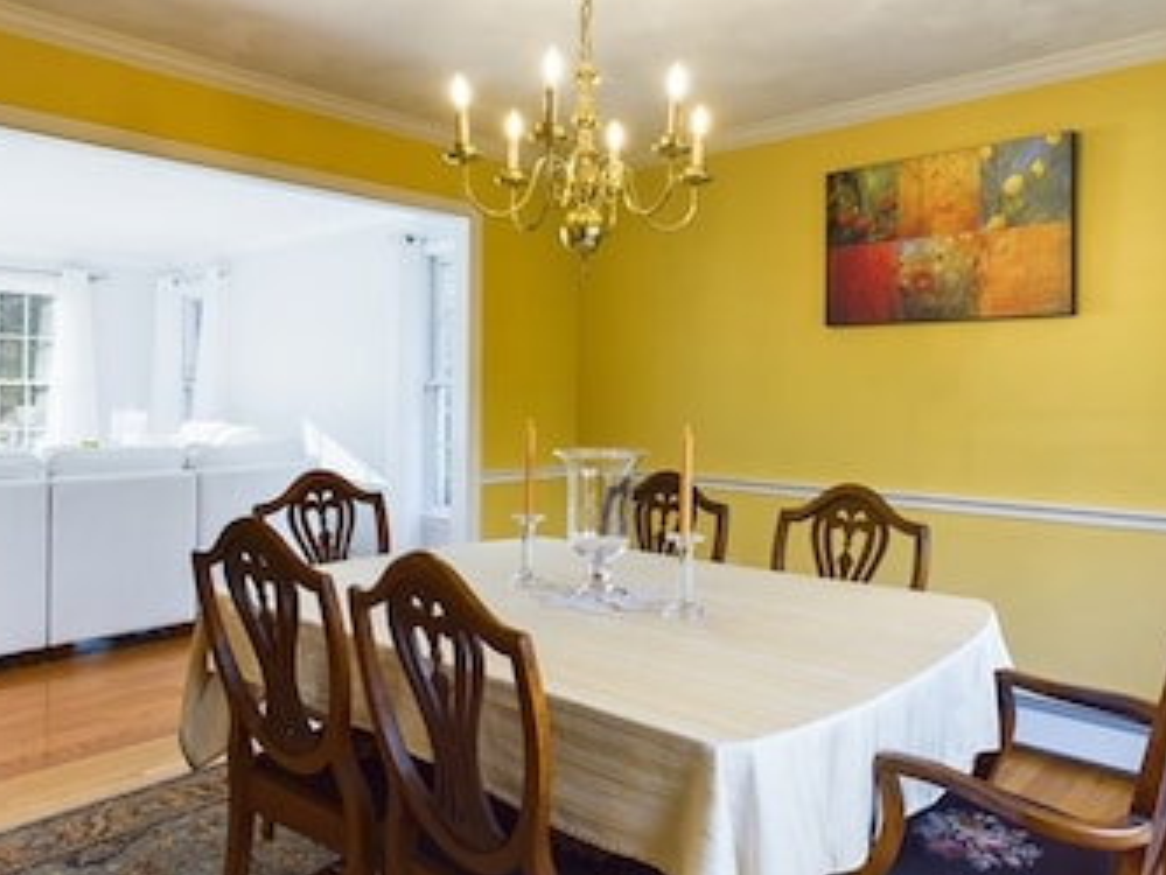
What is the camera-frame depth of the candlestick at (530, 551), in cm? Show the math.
Edge pixels: (529, 506), (533, 584)
True span parallel to the image plane ≈ 20.4 cm
Span in the image = √((533 − 529)² + (584 − 506)²) = 78 px
Focal length ≈ 970 px
Depth = focal length × true span ÷ span in the image = 970 × 20.4 ÷ 78 = 253.7 cm
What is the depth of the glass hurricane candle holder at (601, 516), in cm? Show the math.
Edge pixels: (596, 446), (596, 601)
True span parallel to the image plane ≈ 37.4 cm
Span in the image = 601 − 446 = 155 px
Depth = focal length × true span ÷ span in the image = 970 × 37.4 ÷ 155 = 234.1 cm
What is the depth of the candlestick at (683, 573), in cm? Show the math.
Edge pixels: (684, 528), (682, 620)
True span parallel to the image plane ≈ 20.6 cm
Span in the image = √((684 − 682)² + (620 − 528)²) = 92 px
Depth = focal length × true span ÷ span in the image = 970 × 20.6 ÷ 92 = 217.2 cm
